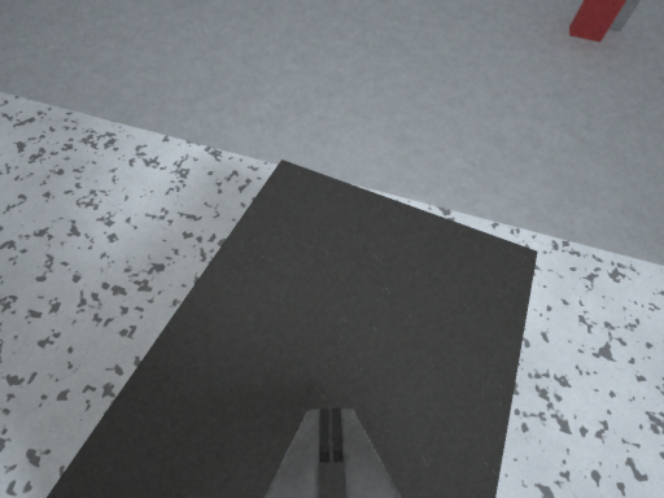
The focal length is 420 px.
Measured from the camera, the surface at (292, 331) is 5.7 inches away.
Measured from the camera, the box @ (330, 339) is 5.7 inches away.
The z-distance from the camera to the surface at (577, 40) is 88.8 inches.
Seen from the camera, the surface at (348, 283) lies at a depth of 6.1 inches.
The additional distance from the camera to the surface at (580, 221), beyond the surface at (607, 355), is 51.6 inches.
The nearer to the camera, of the surface at (254, 48) and the surface at (453, 180), is the surface at (453, 180).
Measured point to point, the box @ (330, 339) and the surface at (292, 331) are 0.5 inches apart.
